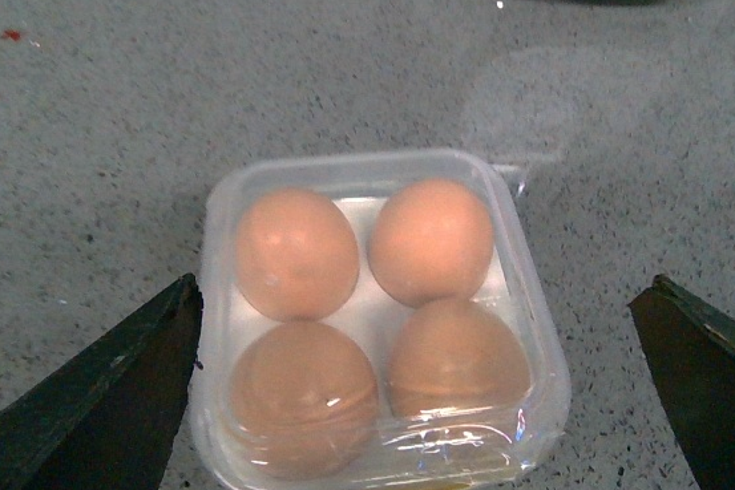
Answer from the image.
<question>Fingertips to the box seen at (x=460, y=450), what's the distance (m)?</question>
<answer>~0.066 m</answer>
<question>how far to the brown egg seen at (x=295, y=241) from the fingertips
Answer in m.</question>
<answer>~0.062 m</answer>
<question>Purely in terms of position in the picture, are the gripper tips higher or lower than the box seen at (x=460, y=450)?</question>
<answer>higher</answer>
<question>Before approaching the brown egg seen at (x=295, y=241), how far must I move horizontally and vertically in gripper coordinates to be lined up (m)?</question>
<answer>left by 0.030 m; down by 0.023 m</answer>
